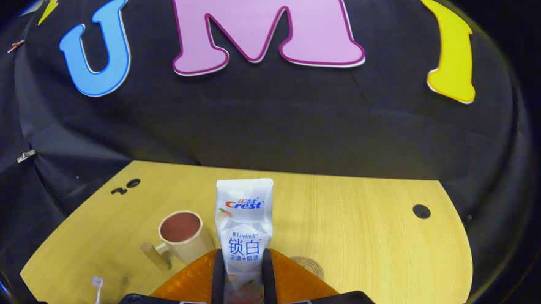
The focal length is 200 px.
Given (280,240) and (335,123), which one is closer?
(280,240)

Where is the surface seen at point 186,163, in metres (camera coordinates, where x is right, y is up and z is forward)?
(-0.269, -0.038, 0.595)

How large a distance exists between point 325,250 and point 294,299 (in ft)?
0.99

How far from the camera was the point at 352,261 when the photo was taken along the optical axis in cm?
29.1

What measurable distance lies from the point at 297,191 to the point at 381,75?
1.209 ft

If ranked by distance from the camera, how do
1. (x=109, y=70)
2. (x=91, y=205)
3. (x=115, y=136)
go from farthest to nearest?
(x=115, y=136) → (x=91, y=205) → (x=109, y=70)

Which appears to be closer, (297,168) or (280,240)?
(280,240)

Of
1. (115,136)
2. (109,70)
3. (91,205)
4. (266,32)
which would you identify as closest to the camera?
(266,32)

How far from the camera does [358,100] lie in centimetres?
36.3

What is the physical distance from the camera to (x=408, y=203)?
15.99 inches

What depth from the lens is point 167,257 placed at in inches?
11.71

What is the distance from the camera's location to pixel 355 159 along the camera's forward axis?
47.3 cm

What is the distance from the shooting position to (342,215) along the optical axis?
404 millimetres

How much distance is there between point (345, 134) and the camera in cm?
42.7

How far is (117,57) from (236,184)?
47.2 centimetres

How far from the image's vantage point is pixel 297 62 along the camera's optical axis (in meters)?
0.32

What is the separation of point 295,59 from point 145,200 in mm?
545

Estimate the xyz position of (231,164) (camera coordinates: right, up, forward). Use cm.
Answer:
(-11.1, -4.0, 55.7)

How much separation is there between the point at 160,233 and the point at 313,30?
0.46 m

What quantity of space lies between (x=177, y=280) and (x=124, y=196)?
562mm

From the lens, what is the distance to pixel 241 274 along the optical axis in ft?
0.34

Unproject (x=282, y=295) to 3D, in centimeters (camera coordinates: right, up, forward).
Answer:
(0.9, -7.8, 7.1)
